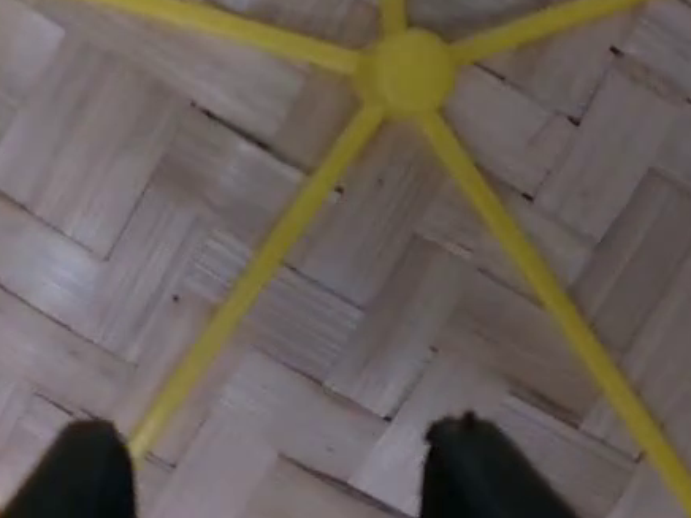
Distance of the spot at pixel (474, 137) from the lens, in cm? Depth: 23 cm.
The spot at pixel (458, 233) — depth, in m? I'd estimate 0.23 m.
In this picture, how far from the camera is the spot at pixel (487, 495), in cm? Roughly 10 cm from the viewpoint.
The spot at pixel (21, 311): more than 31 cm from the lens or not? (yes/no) No
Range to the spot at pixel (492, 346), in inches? I'd say 9 in.
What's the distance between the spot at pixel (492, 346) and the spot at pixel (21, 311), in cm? roughly 8 cm
